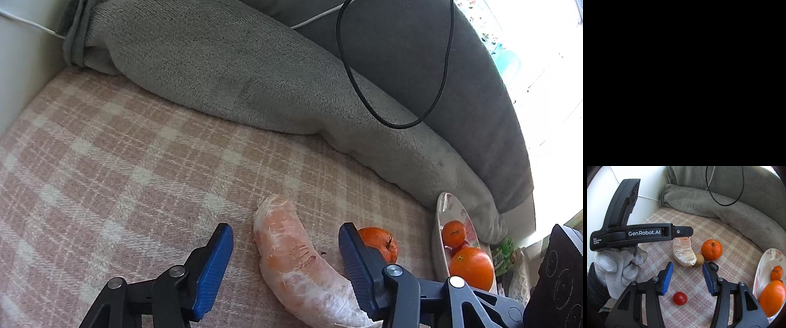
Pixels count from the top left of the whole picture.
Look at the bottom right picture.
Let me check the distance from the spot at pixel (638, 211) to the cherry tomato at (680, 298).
34.0cm

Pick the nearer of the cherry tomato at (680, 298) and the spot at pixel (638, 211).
The cherry tomato at (680, 298)

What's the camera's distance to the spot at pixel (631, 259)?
9.8cm

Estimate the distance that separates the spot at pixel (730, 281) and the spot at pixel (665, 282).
11.8cm

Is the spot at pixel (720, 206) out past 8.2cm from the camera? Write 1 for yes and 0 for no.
1

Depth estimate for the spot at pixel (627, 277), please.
8.9cm

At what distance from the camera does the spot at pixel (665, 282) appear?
7.1cm

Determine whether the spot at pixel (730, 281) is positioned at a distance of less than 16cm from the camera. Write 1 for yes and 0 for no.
1

